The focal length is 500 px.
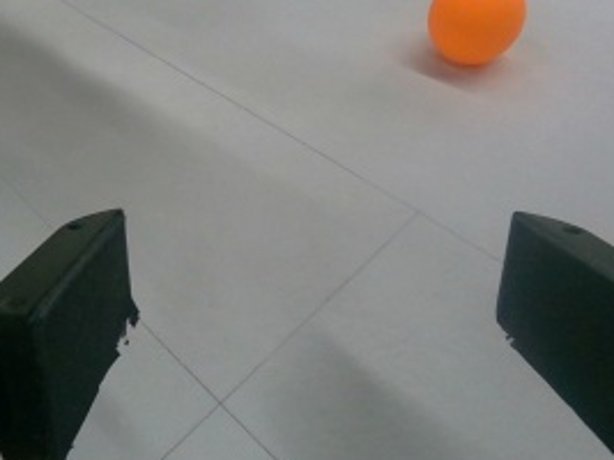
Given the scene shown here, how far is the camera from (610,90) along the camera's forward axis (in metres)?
0.23

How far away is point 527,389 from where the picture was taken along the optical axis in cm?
13.9

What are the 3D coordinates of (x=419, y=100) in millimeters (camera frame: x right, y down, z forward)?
(48, -56, 220)

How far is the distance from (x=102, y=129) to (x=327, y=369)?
5.36 inches

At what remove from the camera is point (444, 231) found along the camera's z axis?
0.17m

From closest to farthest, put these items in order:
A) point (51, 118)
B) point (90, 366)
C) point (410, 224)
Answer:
point (90, 366) < point (410, 224) < point (51, 118)

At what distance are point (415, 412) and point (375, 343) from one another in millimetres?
21

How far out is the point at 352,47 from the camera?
9.66 inches

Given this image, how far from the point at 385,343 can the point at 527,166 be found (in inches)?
3.80

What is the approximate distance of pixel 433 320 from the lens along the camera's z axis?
0.15 metres

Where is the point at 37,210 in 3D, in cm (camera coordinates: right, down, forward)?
(-9.7, -0.7, 17.2)

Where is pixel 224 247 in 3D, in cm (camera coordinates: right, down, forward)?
(-2.8, 0.6, 16.5)

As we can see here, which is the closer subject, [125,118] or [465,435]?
[465,435]

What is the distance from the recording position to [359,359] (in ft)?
0.47

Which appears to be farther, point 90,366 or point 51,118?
point 51,118

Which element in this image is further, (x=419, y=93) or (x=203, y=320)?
(x=419, y=93)

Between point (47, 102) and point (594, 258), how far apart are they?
0.713 ft

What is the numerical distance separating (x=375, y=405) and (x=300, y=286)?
42 millimetres

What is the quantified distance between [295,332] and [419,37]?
174 millimetres

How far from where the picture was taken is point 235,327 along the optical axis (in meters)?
0.15

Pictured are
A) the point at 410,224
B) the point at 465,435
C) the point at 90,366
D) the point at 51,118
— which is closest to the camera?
the point at 90,366

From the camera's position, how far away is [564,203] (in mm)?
183

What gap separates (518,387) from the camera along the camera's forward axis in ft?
0.46
